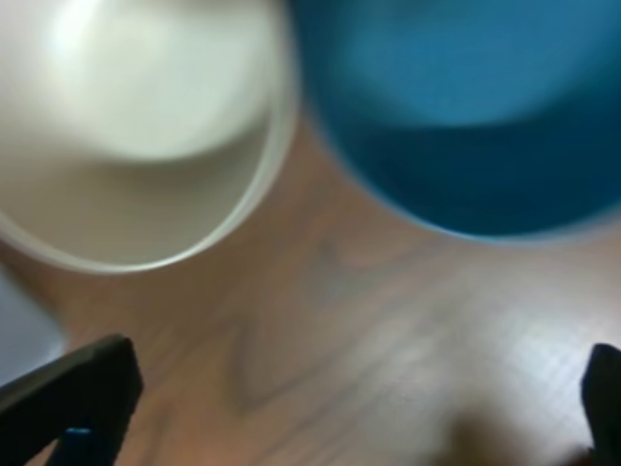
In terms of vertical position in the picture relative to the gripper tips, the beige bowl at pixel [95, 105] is further up.
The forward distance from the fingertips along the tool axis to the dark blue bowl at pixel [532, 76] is 16.4 centimetres.
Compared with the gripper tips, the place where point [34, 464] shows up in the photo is lower.
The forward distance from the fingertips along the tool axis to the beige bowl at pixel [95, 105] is 18.9 centimetres.
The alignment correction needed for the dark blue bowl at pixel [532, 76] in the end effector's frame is 8.6 centimetres right and 3.3 centimetres up.
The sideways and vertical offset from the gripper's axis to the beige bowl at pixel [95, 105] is 14.5 centimetres left and 1.3 centimetres up.
